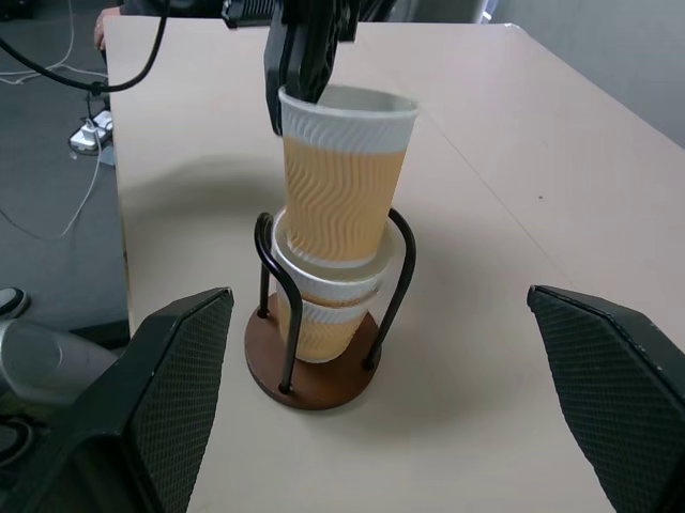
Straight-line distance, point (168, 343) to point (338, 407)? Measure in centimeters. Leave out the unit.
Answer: 24.6
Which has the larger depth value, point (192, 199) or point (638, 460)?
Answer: point (192, 199)
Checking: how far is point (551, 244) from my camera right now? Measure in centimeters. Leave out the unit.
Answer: 44.8
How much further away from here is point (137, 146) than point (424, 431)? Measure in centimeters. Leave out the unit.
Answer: 15.6
